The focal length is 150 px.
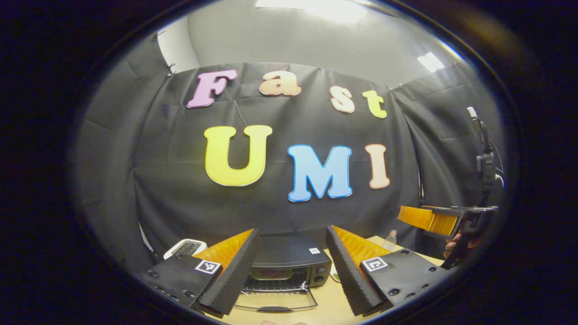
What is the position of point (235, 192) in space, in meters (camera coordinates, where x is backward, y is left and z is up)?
(-0.642, 0.254, -0.143)

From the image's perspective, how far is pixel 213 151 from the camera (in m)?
0.642

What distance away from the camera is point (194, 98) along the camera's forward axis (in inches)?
26.10

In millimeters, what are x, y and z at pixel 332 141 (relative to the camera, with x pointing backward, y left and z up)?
(-765, -238, 158)

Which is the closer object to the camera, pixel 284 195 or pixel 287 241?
pixel 287 241

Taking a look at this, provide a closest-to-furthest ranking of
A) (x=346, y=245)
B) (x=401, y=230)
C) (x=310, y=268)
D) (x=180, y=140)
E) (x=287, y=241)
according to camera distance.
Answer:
(x=346, y=245) < (x=310, y=268) < (x=287, y=241) < (x=180, y=140) < (x=401, y=230)

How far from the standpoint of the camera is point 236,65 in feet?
2.426

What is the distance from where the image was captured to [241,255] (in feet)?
0.290

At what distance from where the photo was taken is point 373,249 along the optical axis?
0.081 meters

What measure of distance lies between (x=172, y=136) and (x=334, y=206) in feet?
3.306

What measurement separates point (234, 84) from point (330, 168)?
0.812 m

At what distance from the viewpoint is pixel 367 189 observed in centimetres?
76.1

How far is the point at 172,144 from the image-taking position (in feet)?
1.962

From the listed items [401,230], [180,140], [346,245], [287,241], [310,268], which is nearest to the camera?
[346,245]

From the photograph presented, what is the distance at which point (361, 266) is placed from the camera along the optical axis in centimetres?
6.2

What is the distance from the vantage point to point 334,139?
30.24 inches

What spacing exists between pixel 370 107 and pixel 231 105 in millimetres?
928

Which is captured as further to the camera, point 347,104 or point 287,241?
point 347,104

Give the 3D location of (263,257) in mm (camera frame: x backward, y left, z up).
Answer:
(-382, 83, -343)

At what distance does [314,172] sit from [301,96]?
510 millimetres

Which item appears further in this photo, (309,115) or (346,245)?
(309,115)

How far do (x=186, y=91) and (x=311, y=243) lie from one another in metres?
1.203

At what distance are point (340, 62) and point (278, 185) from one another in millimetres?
1419
